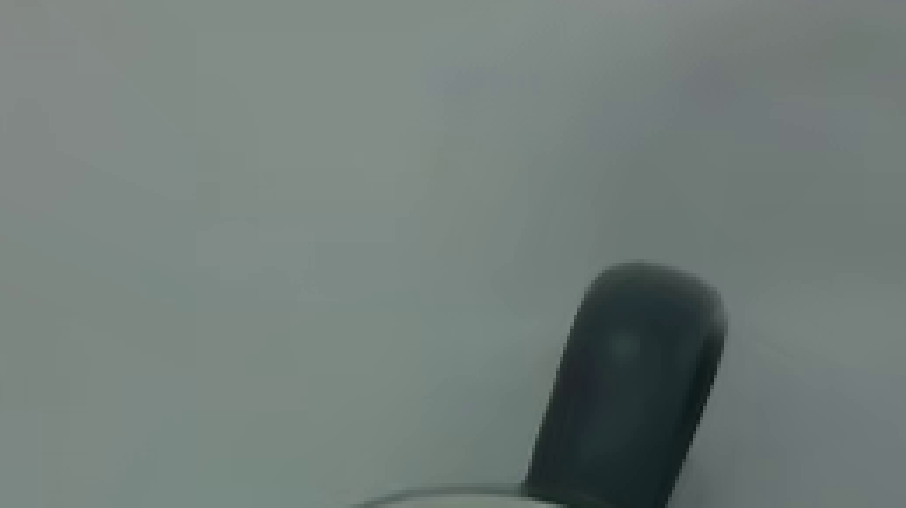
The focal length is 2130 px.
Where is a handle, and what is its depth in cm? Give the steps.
Location: (641, 352)
Endpoints: (561, 369), (698, 413)
Size in pixels = √((698 - 561)² + (413 - 369)²) = 144 px
Real size ≈ 1.9 cm
Depth = focal length × real size / size in pixels = 2130 × 1.9 / 144 = 28.1 cm
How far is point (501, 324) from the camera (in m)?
0.332
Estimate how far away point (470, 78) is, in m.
0.336
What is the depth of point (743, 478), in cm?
32.2
